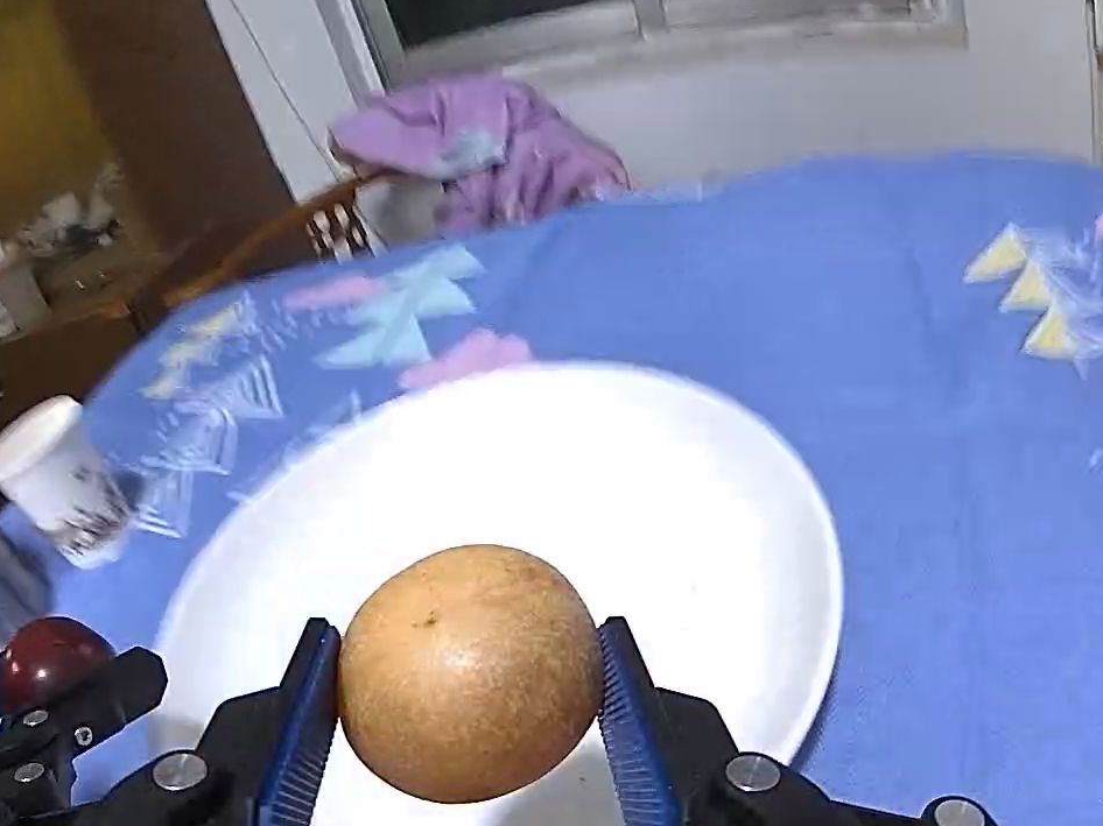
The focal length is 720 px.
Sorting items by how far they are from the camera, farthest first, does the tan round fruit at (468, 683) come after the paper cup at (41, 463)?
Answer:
yes
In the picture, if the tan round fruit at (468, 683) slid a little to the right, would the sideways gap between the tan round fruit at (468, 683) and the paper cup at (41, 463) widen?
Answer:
yes
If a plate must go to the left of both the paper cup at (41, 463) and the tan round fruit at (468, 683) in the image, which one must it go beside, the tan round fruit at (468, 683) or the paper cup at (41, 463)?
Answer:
the paper cup
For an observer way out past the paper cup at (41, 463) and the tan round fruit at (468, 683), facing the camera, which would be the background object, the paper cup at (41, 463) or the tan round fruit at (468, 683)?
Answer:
the tan round fruit
